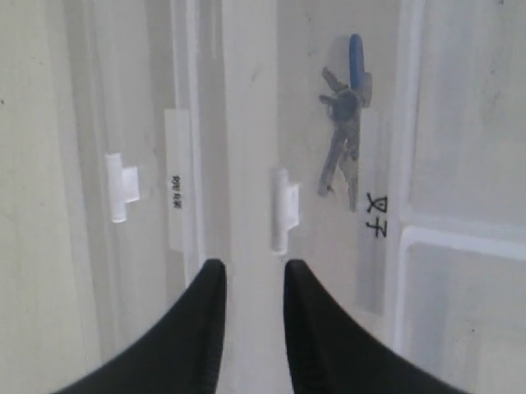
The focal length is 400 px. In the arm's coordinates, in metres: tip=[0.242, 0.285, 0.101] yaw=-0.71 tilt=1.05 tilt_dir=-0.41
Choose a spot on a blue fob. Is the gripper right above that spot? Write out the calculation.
Blue fob: pixel (355, 61)
Where the gripper would land: (37, 236)
Error right in the image ≈ 0.043 m
Error up in the image ≈ 0.071 m
Image right, in the arm's axes = (cos(yaw), sin(yaw)) = (cos(-0.71), sin(-0.71)) = (0.758, -0.652)
Image up, in the arm's axes = (-sin(yaw), cos(yaw)) = (0.652, 0.758)
Move = error right × image right + error up × image up = 0.043 × (0.758, -0.652) + 0.071 × (0.652, 0.758) = (0.079, 0.026) m
Goal = tip + move = (0.242, 0.285) + (0.079, 0.026) = (0.321, 0.311) m
Distance to move = √(0.079² + 0.026²) = 0.083 m
Lined up (within 0.02 m)? 0.083 ≥ 0.02, so no
